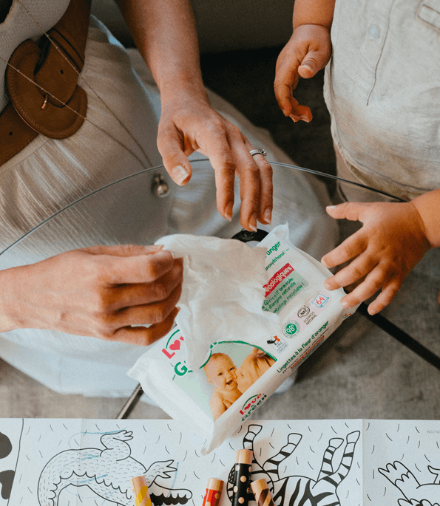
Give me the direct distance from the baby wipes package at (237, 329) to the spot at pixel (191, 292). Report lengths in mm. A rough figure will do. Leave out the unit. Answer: 55
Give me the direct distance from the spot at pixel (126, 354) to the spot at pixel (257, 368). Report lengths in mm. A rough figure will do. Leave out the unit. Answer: 145
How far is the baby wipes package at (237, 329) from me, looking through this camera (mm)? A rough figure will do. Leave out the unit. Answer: 495
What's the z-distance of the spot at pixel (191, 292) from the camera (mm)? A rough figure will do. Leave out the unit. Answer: 479
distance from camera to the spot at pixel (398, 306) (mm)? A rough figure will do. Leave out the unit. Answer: 540
